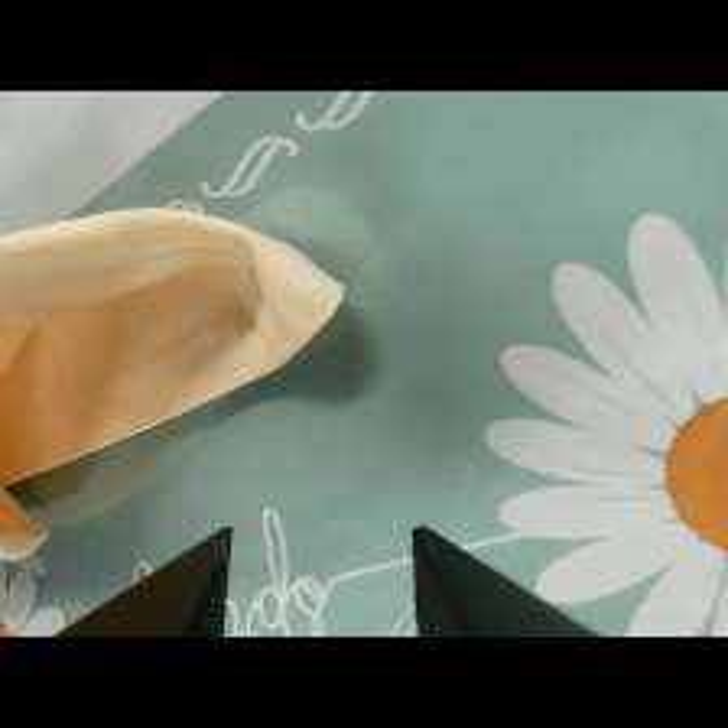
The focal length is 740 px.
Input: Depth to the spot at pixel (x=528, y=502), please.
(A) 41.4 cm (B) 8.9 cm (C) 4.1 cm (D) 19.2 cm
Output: (D) 19.2 cm
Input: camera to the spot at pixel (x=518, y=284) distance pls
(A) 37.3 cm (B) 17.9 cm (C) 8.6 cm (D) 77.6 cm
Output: (B) 17.9 cm
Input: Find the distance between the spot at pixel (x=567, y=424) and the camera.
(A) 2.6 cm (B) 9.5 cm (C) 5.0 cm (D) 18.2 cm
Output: (D) 18.2 cm
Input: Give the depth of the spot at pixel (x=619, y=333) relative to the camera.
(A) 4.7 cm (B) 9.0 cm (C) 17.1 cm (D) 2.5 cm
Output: (C) 17.1 cm
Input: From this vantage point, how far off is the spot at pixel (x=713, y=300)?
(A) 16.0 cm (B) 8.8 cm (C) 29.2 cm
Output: (A) 16.0 cm
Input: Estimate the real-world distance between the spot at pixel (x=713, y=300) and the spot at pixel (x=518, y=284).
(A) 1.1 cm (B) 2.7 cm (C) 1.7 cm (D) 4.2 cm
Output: (D) 4.2 cm
